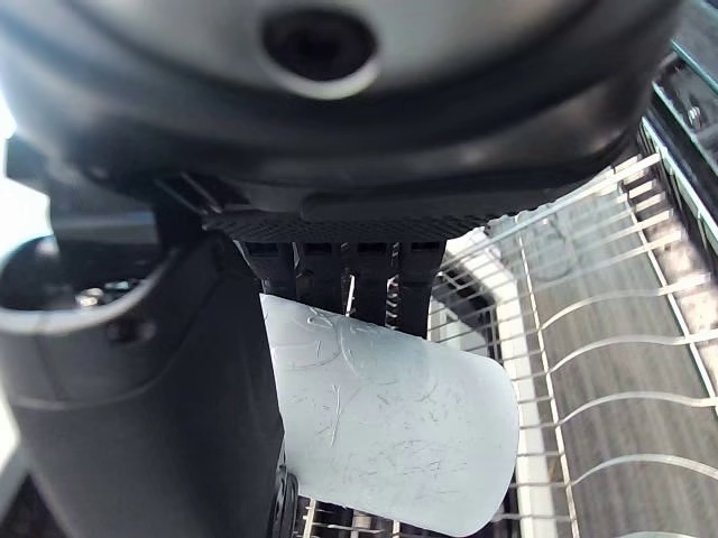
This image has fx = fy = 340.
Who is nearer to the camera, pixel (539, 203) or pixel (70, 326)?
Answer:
pixel (70, 326)
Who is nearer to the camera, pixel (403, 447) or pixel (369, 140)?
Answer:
pixel (369, 140)
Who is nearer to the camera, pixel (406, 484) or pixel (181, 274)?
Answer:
pixel (181, 274)
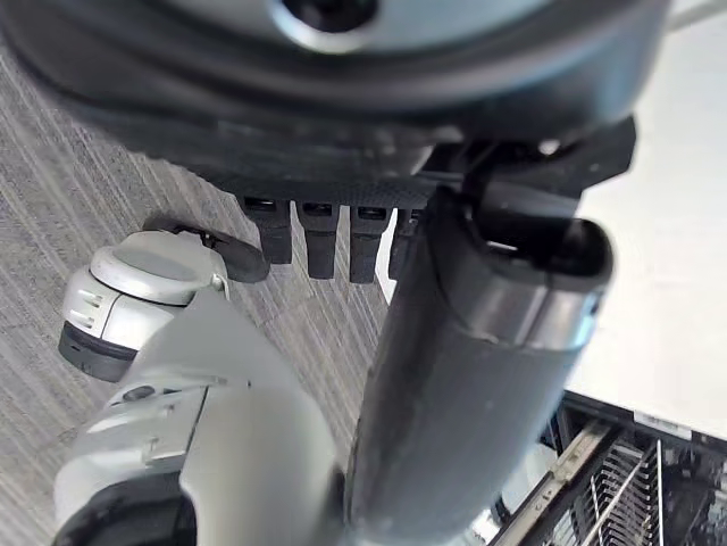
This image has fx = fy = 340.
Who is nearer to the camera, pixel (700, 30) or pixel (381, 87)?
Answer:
pixel (381, 87)
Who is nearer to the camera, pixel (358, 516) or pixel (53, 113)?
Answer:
pixel (358, 516)
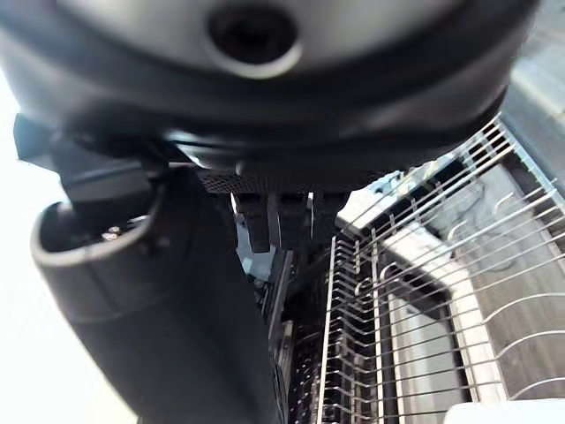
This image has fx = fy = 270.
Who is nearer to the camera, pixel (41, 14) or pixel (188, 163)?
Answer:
pixel (41, 14)
